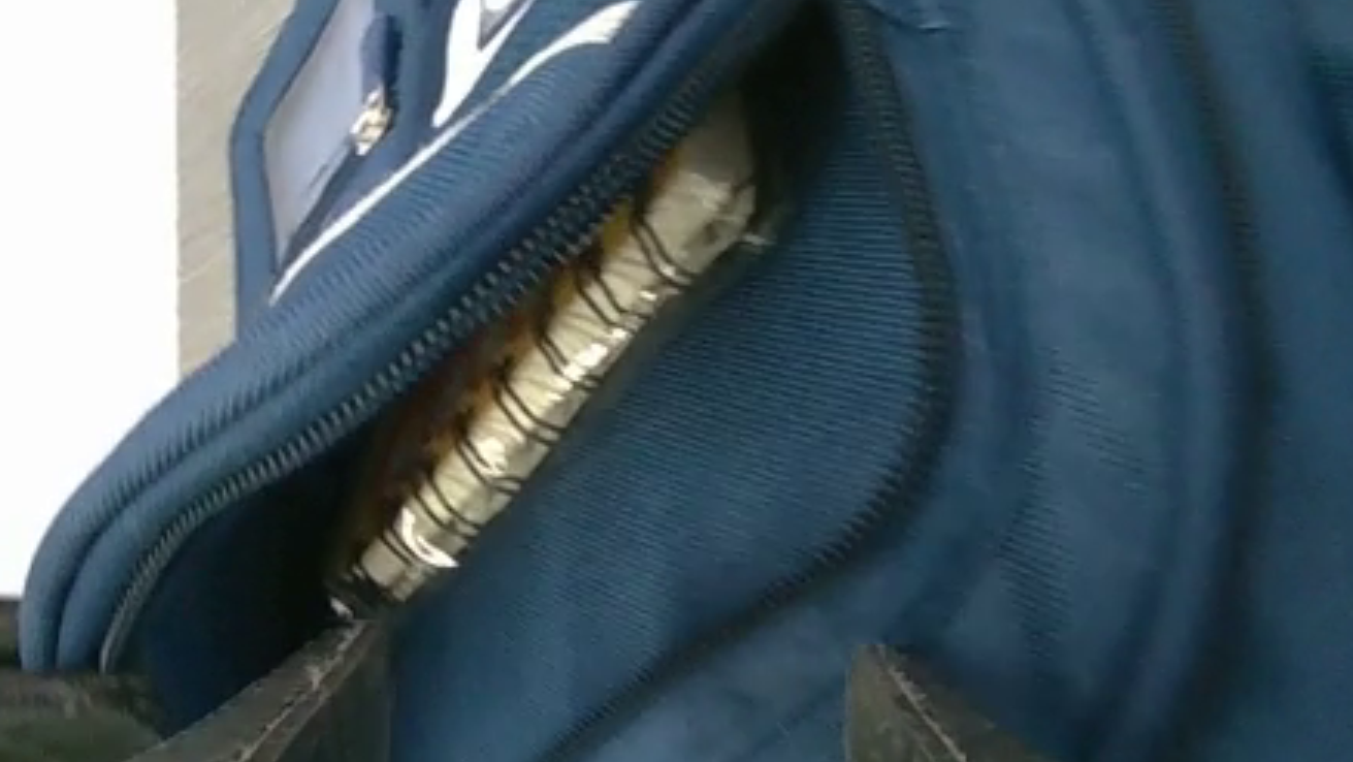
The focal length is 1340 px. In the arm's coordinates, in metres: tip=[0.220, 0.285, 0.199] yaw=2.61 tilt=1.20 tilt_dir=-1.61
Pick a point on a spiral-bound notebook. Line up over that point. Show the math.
Spiral-bound notebook: pixel (555, 351)
Where the gripper would land: (1335, 661)
Offset right in the picture ~ -0.017 m
Offset up in the picture ~ 0.040 m
Picture right, in the arm's axes = (cos(yaw), sin(yaw)) = (cos(2.61), sin(2.61)) = (-0.862, 0.507)
Picture up, in the arm's axes = (-sin(yaw), cos(yaw)) = (-0.507, -0.862)
Move = offset right * picture right + offset up * picture up = -0.017 * (-0.862, 0.507) + 0.040 * (-0.507, -0.862) = (-0.006, -0.043) m
Target = tip + move = (0.220, 0.285) + (-0.006, -0.043) = (0.214, 0.242) m
Distance to move = sqrt((-0.006)**2 + (-0.043)**2) = 0.043 m
Lined up before moving (within 0.02 m)? 0.043 >= 0.02, so no
